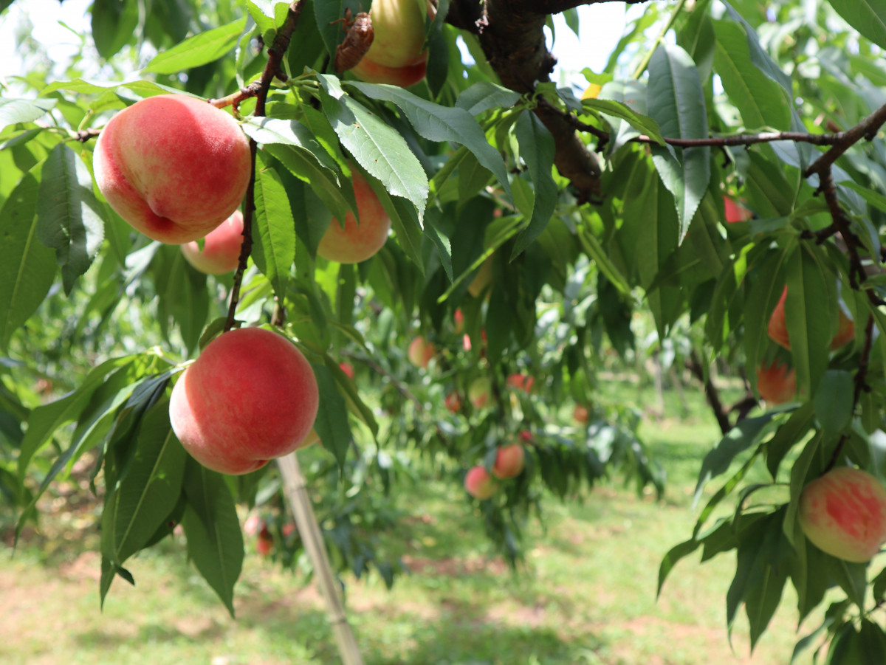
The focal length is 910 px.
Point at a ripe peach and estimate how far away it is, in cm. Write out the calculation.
Location: (173, 165)
Edge pixels: (94, 153), (247, 180)
Size in pixels = √((247 − 94)² + (180 − 153)²) = 155 px
Real size ≈ 7.9 cm
Depth = focal length × real size ÷ size in pixels = 910 × 7.9 ÷ 155 = 46.4 cm
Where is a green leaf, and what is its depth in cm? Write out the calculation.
Location: (682, 124)
Edge pixels: (670, 44), (684, 235)
Size in pixels = √((684 − 670)² + (235 − 44)²) = 192 px
Real size ≈ 12.3 cm
Depth = focal length × real size ÷ size in pixels = 910 × 12.3 ÷ 192 = 58.3 cm
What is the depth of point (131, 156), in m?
0.47
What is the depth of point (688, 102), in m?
0.58
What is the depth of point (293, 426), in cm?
54.6
